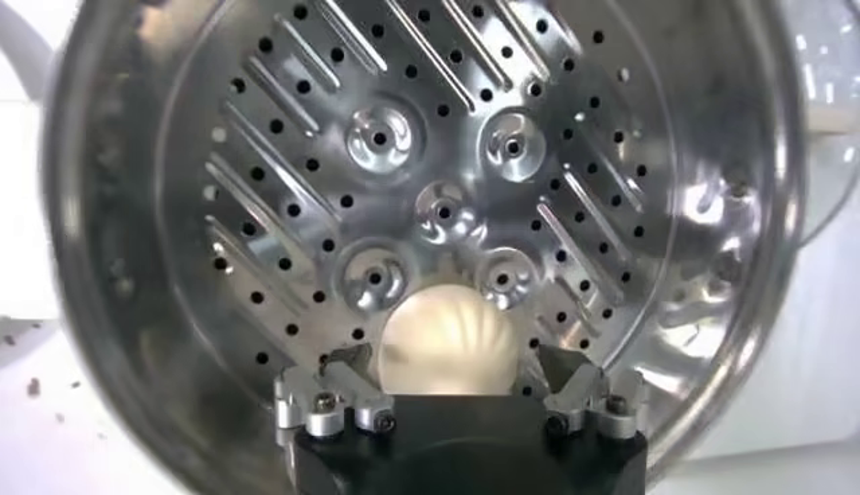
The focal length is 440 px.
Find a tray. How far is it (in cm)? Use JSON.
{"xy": [430, 136], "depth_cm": 24.0}
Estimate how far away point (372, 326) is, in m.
0.26
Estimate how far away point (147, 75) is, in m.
0.18
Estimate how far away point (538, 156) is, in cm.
25.2
